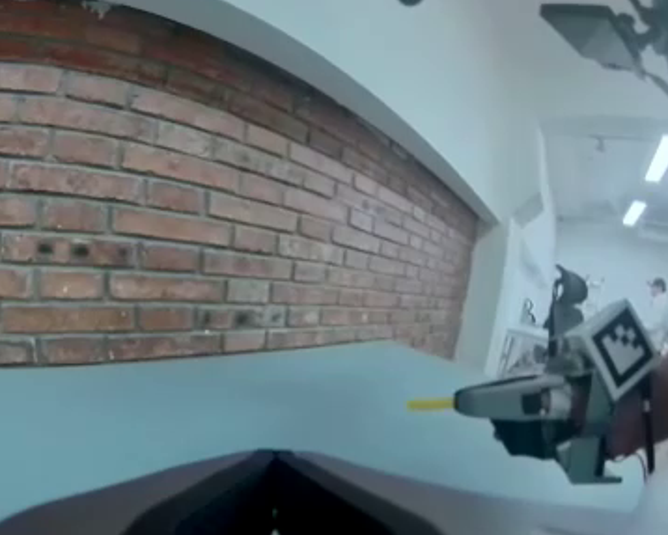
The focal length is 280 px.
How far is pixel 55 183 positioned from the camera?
1.031 ft

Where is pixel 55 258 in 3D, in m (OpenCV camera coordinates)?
(-0.433, -0.036, 0.318)

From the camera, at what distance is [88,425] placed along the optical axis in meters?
0.216

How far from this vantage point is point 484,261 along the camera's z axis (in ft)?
5.560

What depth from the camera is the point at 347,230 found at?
0.832 meters

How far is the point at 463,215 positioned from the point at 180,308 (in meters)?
1.483

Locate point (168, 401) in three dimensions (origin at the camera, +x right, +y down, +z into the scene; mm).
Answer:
(-231, 189, 326)

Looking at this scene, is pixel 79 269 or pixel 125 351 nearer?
pixel 79 269

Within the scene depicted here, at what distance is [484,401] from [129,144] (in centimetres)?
61.5

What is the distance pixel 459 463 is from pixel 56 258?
681mm

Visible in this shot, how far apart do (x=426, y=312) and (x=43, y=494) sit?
1362mm

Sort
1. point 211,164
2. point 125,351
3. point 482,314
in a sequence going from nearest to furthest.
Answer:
1. point 125,351
2. point 211,164
3. point 482,314

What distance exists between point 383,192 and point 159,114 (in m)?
0.693

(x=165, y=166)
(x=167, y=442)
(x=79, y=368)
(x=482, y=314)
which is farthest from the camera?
(x=482, y=314)

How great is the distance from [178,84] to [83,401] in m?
0.576

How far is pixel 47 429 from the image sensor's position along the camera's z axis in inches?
7.05

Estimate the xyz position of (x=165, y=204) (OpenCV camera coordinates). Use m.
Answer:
(-0.298, -0.126, 0.457)

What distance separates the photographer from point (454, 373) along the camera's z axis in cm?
75.0

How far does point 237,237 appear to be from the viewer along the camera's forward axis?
0.573 m

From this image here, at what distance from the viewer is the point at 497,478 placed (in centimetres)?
30.1

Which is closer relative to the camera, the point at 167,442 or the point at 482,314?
the point at 167,442

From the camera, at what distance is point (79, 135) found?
33.7 centimetres

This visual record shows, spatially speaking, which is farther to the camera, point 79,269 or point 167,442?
point 79,269
